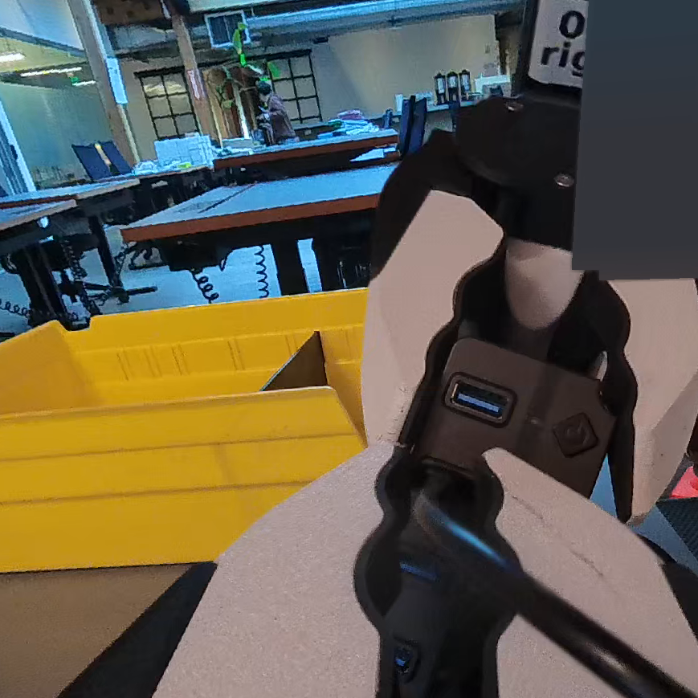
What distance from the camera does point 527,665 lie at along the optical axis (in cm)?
6.9

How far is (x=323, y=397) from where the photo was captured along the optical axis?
1.003 ft

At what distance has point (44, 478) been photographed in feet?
1.17

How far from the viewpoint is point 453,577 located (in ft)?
0.48

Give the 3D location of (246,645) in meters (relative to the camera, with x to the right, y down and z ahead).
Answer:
(-0.013, 0.037, 0.077)

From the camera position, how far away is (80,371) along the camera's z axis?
0.56 meters

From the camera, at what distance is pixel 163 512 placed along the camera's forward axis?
1.162ft

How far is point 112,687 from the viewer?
0.240ft

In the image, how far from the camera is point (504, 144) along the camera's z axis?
0.21 m

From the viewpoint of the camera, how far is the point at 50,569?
38.8 cm
